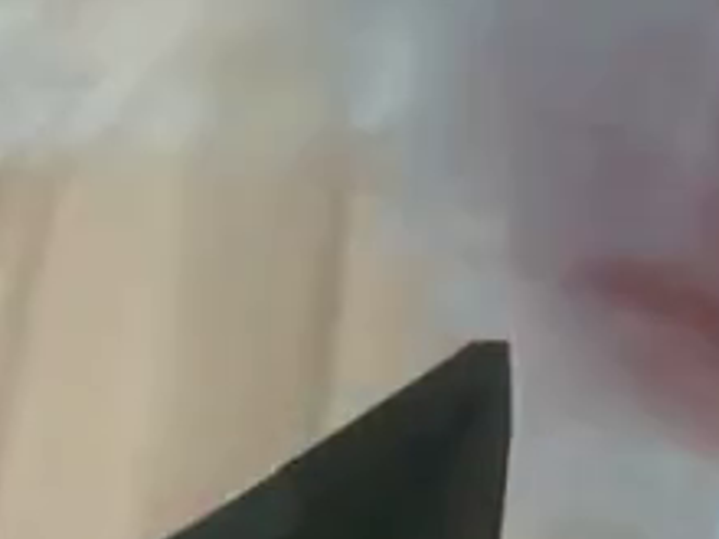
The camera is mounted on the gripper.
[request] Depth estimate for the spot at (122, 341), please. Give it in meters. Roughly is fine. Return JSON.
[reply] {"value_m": 0.28}
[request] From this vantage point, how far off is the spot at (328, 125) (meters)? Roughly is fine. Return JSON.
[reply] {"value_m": 0.26}
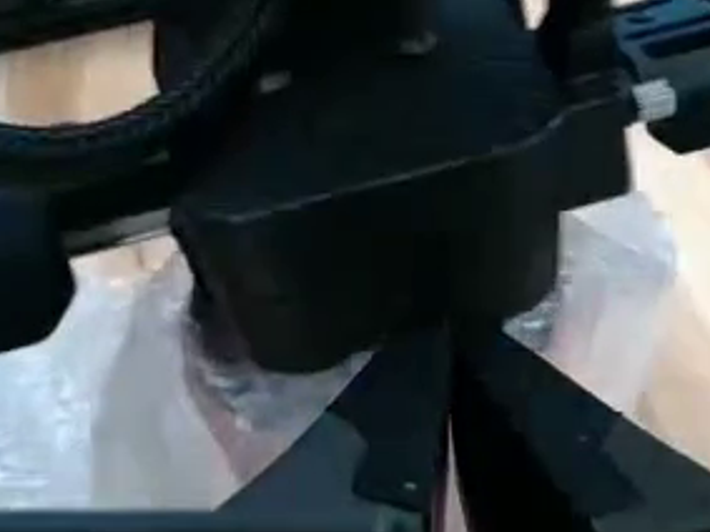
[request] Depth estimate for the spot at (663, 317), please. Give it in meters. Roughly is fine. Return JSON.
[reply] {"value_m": 0.30}
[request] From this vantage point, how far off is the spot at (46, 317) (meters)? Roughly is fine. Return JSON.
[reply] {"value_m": 0.16}
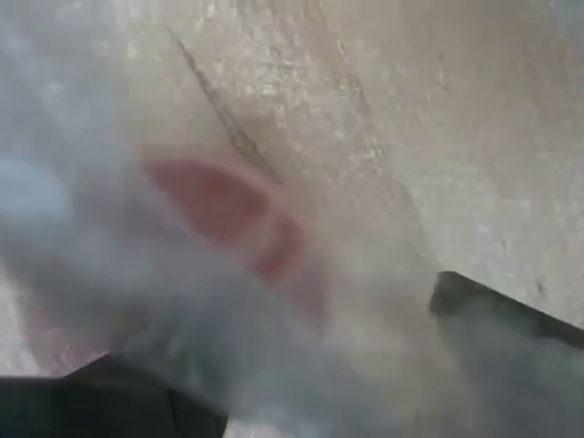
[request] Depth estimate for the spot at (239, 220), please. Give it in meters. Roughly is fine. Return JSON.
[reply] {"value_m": 0.21}
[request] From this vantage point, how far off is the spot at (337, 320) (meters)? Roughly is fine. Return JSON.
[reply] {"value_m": 0.23}
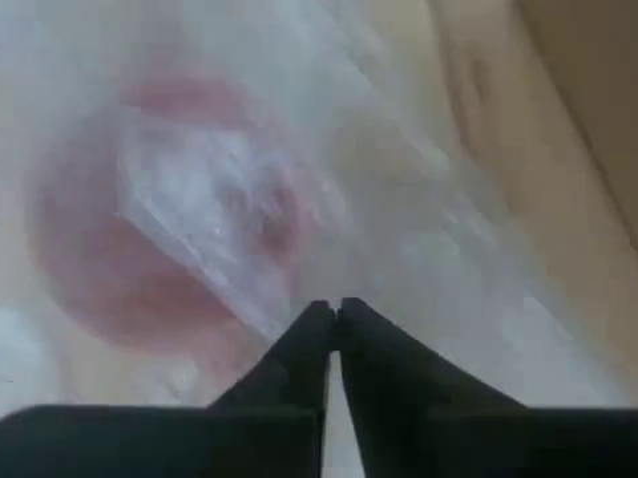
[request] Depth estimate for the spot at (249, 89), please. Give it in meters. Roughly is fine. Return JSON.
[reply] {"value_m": 0.24}
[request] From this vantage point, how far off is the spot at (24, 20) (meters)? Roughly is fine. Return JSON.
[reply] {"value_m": 0.24}
